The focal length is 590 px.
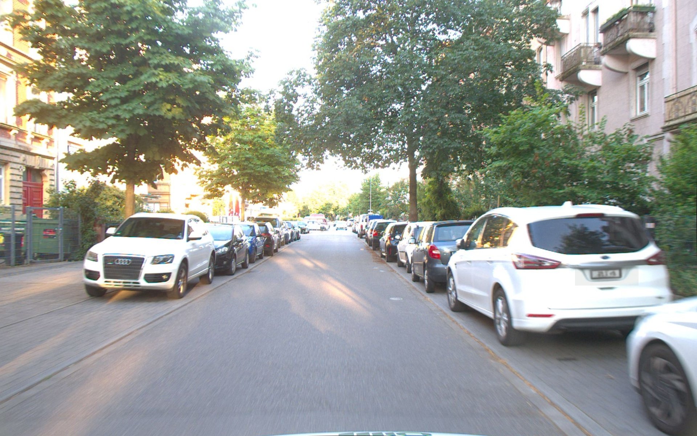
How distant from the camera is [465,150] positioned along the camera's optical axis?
2649 cm

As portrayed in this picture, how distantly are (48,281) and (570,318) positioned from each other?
12974 millimetres

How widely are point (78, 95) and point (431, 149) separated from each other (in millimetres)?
12193

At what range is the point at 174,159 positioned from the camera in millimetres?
15733

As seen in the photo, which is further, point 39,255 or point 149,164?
point 39,255

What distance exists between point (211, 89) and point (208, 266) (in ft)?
14.4

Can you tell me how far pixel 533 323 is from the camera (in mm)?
6555

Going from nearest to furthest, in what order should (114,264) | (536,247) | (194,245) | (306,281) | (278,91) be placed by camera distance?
1. (536,247)
2. (114,264)
3. (194,245)
4. (306,281)
5. (278,91)

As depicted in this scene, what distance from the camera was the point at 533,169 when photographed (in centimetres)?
1508

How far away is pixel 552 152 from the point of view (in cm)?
1609

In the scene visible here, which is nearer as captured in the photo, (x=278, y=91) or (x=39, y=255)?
(x=39, y=255)

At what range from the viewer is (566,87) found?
27.7 metres

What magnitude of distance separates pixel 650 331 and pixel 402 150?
20380mm

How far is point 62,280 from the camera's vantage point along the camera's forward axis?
14743mm

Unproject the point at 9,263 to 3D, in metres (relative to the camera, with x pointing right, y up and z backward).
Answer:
(-10.08, -1.38, -17.15)

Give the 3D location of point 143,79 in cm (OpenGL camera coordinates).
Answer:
(-525, 319, -1457)

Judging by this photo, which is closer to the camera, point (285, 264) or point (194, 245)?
point (194, 245)

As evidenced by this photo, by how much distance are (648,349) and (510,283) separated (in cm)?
253

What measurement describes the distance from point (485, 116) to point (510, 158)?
34.0ft

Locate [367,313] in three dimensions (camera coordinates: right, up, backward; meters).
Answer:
(0.23, -1.59, -9.87)

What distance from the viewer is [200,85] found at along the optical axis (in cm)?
1289

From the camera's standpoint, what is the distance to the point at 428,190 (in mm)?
31783

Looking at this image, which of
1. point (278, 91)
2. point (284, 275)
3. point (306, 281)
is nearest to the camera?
point (306, 281)
